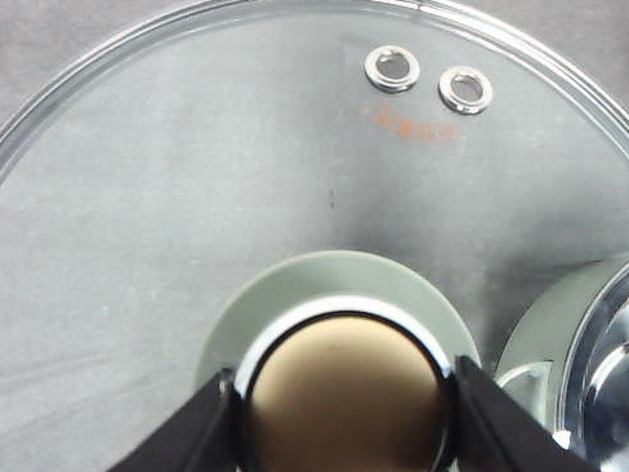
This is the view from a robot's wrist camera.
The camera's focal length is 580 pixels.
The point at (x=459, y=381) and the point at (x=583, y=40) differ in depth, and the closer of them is the point at (x=459, y=381).
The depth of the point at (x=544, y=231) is 45.5 cm.
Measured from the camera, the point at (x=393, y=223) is 46.4 cm away.
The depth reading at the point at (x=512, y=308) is 44.3 cm.
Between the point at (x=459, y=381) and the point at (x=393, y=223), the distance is 35.6 cm.
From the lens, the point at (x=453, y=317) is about 14.3 cm away.
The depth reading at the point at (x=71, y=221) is 47.4 cm.
